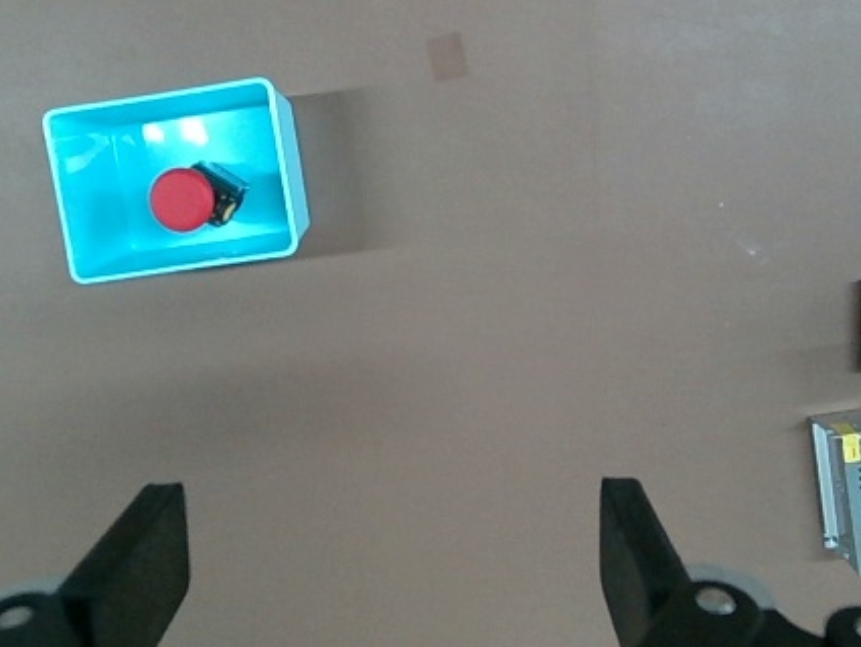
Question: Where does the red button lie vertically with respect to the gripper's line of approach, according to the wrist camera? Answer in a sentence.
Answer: Moving 1.8 inches up aligns it.

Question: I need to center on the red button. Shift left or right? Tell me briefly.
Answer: left

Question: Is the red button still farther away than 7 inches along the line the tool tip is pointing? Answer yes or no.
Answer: yes

